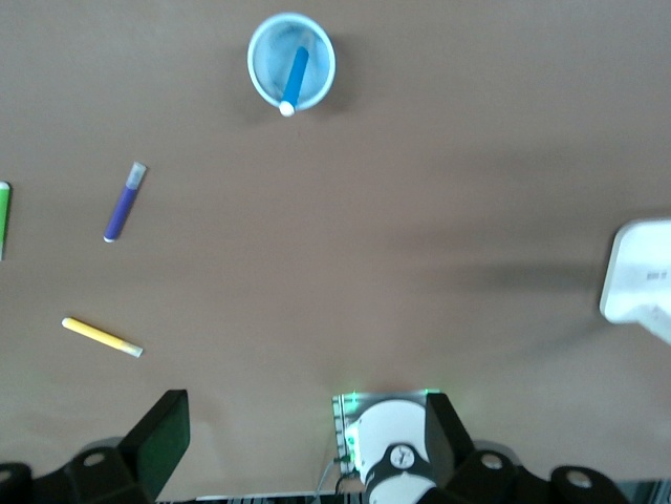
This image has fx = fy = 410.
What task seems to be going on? The robot seems to be putting markers into a cup.
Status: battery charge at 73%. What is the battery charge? The battery charge is 73%.
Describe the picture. A light blue cup with a blue marker in it sits on a plain grey-brown surface with purple, yellow and green markers to the left, a white object at the right edge, and black gripper fingers and a white robot part at the bottom.
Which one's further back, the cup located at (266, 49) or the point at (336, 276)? The point at (336, 276)
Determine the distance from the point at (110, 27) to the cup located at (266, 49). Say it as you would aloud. Twenty centimetres
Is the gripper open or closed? It is open.
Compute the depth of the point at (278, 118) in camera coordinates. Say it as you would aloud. Fifty-four centimetres
